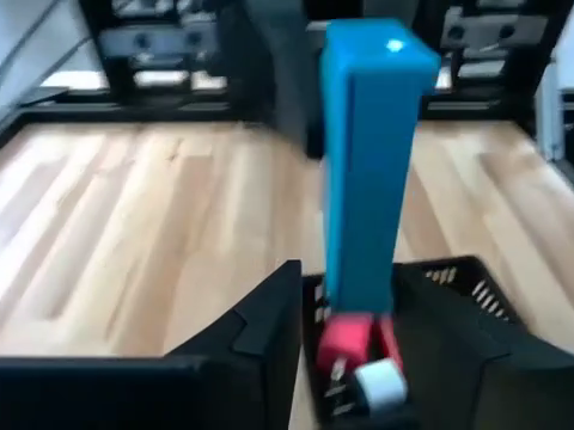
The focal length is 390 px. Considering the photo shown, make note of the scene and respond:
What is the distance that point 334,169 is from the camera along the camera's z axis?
8.4 cm

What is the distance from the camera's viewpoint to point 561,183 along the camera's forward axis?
0.478 meters

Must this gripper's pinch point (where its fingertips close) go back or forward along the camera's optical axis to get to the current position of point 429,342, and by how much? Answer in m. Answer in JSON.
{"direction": "back", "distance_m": 0.033}

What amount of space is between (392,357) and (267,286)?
218 millimetres

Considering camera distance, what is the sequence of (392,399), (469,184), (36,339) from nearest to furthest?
(392,399) < (36,339) < (469,184)

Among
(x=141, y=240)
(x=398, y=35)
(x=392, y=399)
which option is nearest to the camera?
(x=398, y=35)

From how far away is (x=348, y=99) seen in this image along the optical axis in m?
0.068

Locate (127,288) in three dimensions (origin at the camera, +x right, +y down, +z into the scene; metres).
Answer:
(-0.147, 0.068, 0.367)

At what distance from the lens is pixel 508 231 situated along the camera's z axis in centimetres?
41.2

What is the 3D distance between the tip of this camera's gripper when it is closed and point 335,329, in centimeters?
18.8

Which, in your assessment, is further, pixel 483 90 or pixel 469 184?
pixel 469 184

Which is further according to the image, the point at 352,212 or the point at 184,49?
the point at 184,49

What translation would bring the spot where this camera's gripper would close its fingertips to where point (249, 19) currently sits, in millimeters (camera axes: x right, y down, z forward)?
(-29, -85, 21)

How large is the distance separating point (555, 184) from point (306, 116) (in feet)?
1.654

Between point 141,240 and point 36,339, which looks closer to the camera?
point 36,339

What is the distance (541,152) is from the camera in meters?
0.531

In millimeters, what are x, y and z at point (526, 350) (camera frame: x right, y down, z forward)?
(37, 21, 58)

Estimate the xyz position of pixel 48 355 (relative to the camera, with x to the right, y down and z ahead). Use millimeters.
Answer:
(-190, 112, 318)

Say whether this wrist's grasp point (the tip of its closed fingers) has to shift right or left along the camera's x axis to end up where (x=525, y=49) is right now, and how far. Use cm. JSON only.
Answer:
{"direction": "right", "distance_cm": 8.3}

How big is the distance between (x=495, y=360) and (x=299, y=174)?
448 millimetres

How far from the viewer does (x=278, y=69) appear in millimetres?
122

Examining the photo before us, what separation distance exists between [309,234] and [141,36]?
288 millimetres

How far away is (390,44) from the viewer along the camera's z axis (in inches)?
2.83

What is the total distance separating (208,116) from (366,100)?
0.565 meters

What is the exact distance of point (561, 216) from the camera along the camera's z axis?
1.411ft

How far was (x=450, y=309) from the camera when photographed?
0.073m

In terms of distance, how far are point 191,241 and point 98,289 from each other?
9.6 centimetres
